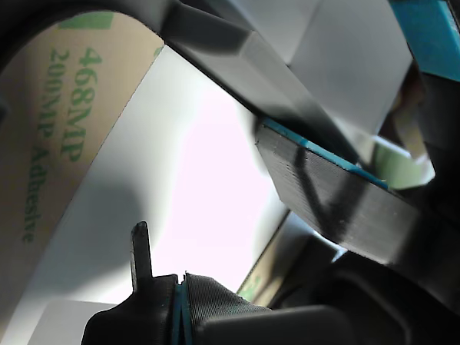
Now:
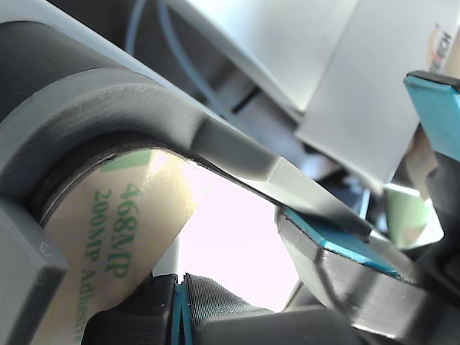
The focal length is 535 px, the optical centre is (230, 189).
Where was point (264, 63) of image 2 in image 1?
[247, 10]
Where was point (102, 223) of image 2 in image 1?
[58, 91]
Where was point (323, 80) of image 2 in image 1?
[308, 33]
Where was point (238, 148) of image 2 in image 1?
[209, 27]
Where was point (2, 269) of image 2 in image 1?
out of view
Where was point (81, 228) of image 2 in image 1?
[34, 92]
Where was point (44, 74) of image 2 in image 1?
out of view
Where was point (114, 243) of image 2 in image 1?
[71, 118]
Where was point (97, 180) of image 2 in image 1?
[54, 38]
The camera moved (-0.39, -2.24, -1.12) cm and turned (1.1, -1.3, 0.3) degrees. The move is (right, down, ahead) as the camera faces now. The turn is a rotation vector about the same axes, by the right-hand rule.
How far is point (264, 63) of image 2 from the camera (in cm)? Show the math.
Match in image 1: (247, 10)
Lens distortion: too large to triangulate
Depth: about 28.9 cm
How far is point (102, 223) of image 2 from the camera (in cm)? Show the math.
Match in image 1: (58, 91)
Lens distortion: too large to triangulate
Depth: about 10.1 cm
